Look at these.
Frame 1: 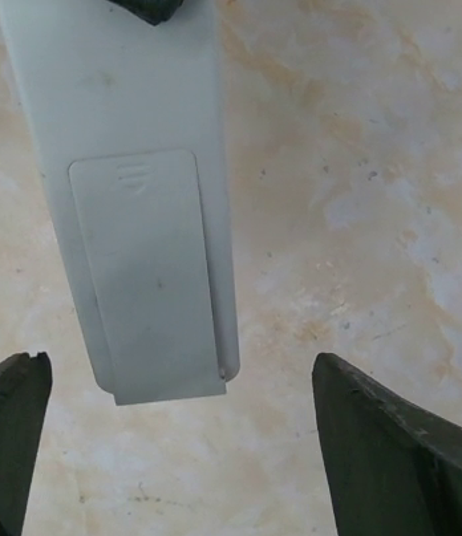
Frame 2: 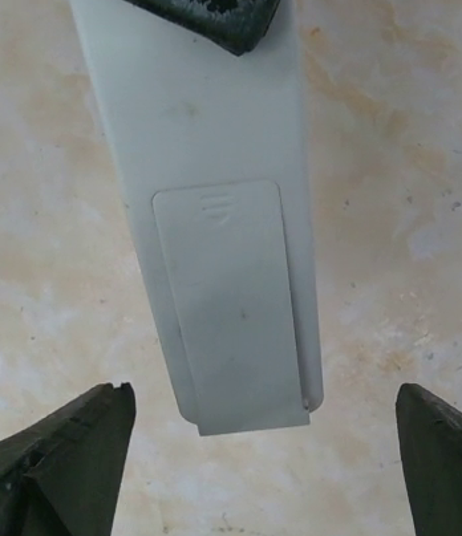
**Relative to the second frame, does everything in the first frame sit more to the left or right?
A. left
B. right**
A. left

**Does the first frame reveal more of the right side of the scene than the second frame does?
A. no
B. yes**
B. yes

